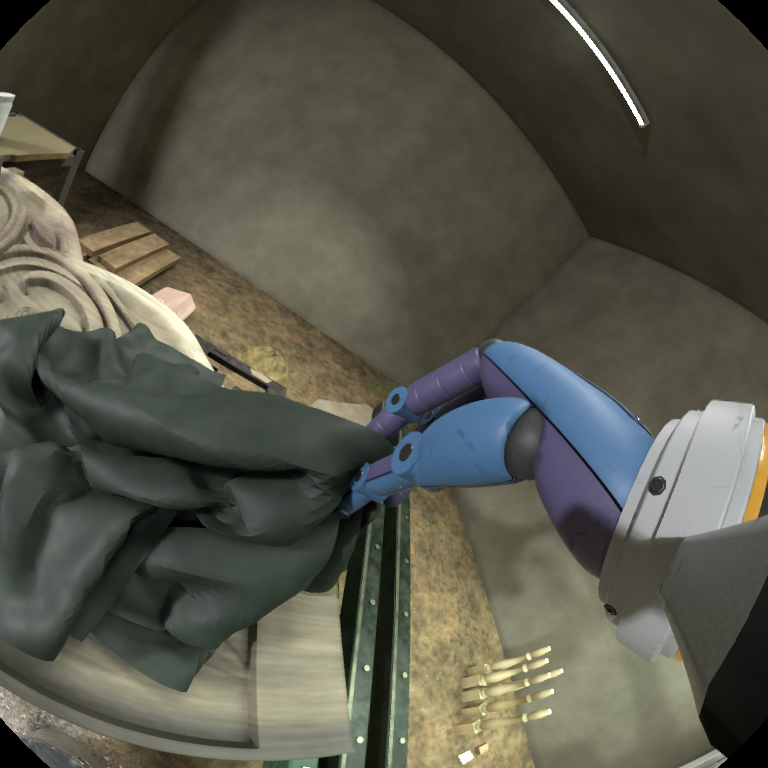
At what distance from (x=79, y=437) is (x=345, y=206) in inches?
100.28

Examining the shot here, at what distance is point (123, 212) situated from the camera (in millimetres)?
1583

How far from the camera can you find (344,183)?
6.865 feet

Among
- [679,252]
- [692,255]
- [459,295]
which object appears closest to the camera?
[692,255]

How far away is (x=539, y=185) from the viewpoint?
2198 millimetres

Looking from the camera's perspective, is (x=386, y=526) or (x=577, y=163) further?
(x=577, y=163)

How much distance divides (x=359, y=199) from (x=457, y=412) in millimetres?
2588

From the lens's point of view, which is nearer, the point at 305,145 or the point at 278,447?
the point at 278,447

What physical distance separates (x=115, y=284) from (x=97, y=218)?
7.526 feet

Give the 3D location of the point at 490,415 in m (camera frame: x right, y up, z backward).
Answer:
(0.032, -0.009, -0.087)

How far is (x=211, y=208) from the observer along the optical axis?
2007 millimetres

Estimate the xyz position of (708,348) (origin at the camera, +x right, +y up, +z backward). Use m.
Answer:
(2.128, 0.233, -1.187)

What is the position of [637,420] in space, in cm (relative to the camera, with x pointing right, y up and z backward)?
(6.9, -1.0, -6.3)

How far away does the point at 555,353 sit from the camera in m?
2.298

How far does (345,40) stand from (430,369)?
332.3 centimetres

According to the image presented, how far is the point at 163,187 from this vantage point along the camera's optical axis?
178.0cm

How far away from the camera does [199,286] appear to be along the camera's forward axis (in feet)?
5.988

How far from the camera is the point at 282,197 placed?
208.1 centimetres

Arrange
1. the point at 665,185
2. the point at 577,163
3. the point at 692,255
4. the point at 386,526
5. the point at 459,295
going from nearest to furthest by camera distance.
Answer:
the point at 386,526 → the point at 665,185 → the point at 692,255 → the point at 577,163 → the point at 459,295

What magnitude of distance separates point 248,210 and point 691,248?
3.430 m

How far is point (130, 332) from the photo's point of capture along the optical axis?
0.249 meters

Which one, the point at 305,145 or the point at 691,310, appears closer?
the point at 691,310

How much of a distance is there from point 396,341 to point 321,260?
1.070 meters
